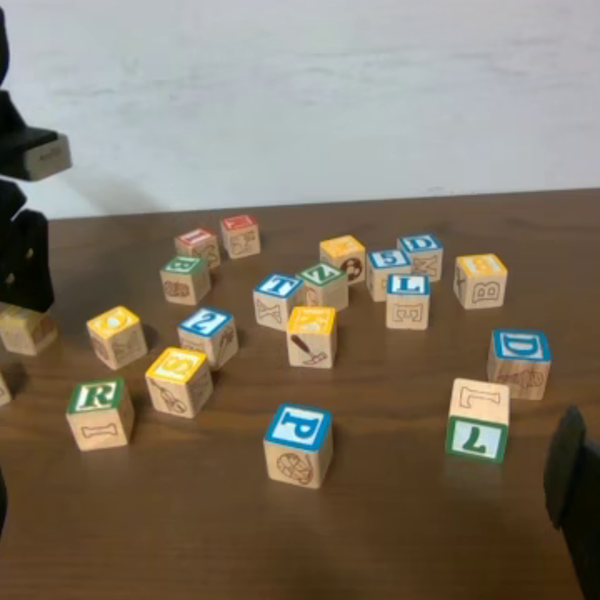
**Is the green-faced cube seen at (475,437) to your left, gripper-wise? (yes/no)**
No

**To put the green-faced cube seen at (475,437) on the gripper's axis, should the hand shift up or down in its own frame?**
Down

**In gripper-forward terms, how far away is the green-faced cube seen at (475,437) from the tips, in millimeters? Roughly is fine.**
161 mm

